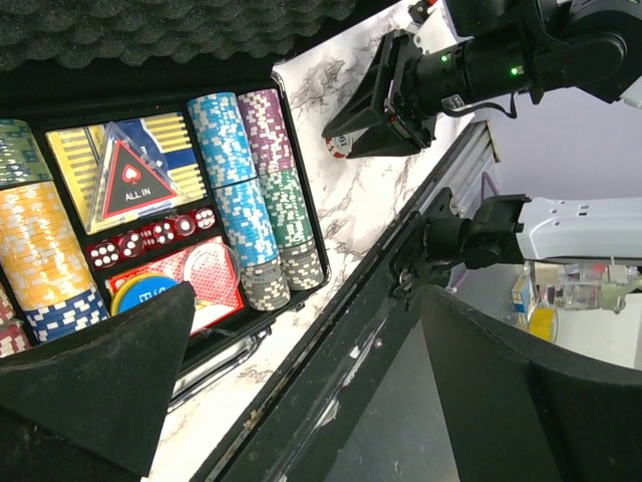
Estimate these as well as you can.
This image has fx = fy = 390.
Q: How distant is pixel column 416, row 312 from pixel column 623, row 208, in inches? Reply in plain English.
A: The 3D distance between pixel column 623, row 208 and pixel column 416, row 312 comes to 11.2 in.
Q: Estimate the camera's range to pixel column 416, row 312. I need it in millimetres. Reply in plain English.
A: The depth of pixel column 416, row 312 is 580 mm.
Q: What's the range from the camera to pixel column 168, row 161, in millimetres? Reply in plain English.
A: Along the camera's viewing axis, pixel column 168, row 161 is 285 mm out.
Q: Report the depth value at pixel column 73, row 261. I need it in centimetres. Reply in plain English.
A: In camera coordinates, pixel column 73, row 261 has a depth of 23.0 cm.
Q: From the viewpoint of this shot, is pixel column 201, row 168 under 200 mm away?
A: No.
